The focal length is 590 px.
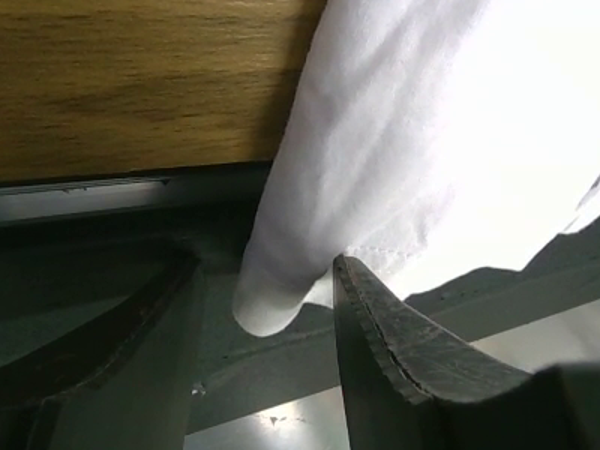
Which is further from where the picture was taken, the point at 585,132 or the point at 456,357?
the point at 585,132

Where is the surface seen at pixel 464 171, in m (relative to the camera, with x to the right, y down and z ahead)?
(0.040, -0.013, 0.143)

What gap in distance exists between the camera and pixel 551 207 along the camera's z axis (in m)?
0.184

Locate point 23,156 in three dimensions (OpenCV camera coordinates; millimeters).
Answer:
(-46, -11, 97)

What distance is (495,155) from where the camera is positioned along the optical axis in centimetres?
14.9

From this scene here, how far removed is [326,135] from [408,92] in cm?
1.8

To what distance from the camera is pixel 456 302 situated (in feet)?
0.812

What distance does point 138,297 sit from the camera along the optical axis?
0.111 m

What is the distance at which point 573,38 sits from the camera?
0.131m

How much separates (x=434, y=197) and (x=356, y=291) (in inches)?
1.63

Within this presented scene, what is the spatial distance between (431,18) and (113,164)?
0.063m

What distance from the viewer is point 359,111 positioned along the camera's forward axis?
0.368 feet

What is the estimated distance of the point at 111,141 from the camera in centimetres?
10.2

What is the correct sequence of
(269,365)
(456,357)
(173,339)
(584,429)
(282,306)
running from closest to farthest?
1. (584,429)
2. (456,357)
3. (173,339)
4. (282,306)
5. (269,365)

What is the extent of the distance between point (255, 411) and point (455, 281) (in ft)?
0.316

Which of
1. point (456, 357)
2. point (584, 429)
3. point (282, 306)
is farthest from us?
point (282, 306)

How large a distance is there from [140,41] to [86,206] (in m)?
0.039

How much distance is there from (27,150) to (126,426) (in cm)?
4.8

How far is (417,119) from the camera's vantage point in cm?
11.7

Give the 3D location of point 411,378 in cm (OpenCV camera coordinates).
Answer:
(1.4, 1.9, 7.4)

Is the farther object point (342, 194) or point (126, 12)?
point (342, 194)

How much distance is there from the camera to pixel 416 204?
0.143 m

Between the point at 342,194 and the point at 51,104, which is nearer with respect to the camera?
the point at 51,104
